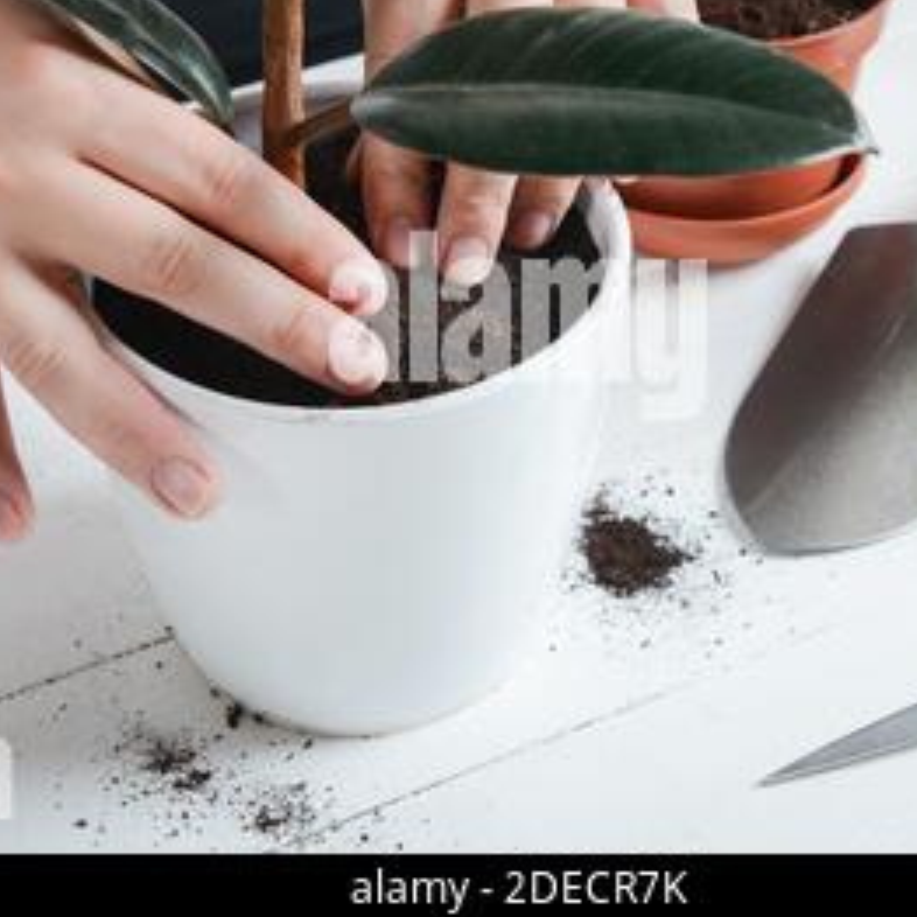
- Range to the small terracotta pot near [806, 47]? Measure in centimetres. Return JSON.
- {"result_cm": 117.9}
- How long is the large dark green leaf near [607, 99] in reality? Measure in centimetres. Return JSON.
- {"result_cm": 15.2}
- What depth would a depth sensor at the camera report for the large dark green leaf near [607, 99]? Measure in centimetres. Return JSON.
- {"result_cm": 89.5}
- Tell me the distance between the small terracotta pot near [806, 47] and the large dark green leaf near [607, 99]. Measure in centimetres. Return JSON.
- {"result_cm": 30.2}
